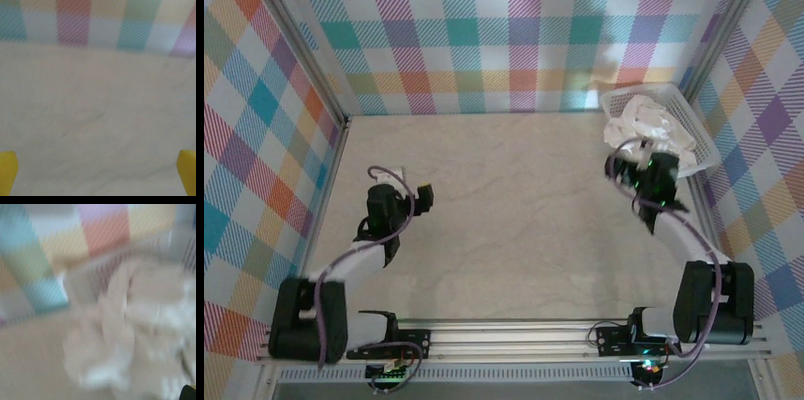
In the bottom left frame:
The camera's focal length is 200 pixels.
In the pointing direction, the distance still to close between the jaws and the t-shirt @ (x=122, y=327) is 17.0 cm.
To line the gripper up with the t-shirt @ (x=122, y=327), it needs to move 5.6 cm to the right.
